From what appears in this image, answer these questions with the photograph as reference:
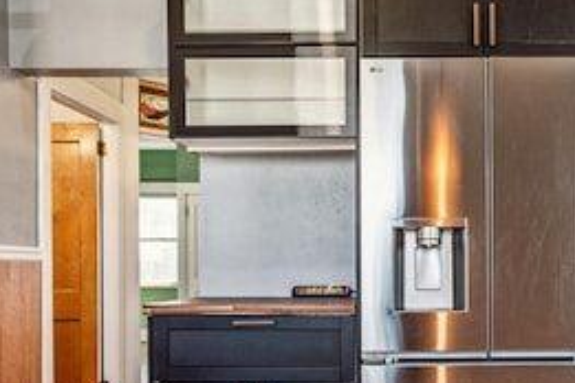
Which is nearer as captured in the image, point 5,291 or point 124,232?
point 5,291

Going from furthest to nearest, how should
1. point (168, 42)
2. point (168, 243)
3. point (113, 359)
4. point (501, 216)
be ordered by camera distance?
1. point (168, 243)
2. point (113, 359)
3. point (168, 42)
4. point (501, 216)

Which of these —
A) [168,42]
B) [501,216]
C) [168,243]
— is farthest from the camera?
[168,243]

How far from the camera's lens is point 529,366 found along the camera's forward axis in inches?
100

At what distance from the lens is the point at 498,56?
2.76 meters

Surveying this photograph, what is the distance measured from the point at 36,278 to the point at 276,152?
140 cm

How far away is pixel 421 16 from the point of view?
282cm

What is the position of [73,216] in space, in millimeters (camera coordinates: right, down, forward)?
(-1319, 182, 5014)

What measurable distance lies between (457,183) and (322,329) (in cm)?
76

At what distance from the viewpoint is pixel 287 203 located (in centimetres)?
367

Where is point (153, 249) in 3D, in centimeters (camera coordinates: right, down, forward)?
(-179, 83, 1062)

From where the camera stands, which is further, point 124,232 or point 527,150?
point 124,232

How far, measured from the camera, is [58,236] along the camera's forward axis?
5.00m

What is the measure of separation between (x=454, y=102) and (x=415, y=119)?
6.2 inches

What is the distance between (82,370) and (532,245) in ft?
10.9

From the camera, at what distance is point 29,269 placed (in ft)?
12.9

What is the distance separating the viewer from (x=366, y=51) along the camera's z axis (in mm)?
2819

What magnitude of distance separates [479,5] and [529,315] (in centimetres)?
116

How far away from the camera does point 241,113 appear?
3337mm

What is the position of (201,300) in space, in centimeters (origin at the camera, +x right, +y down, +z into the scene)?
(-36, 48, 333)

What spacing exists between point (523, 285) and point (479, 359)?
1.03 ft

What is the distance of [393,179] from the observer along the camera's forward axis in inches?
106

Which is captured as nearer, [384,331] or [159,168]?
[384,331]
